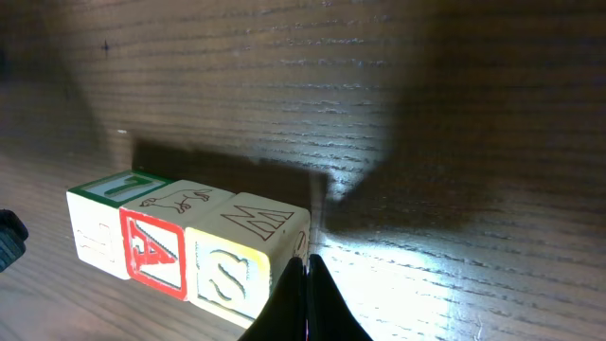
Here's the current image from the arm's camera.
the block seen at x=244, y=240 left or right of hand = Left
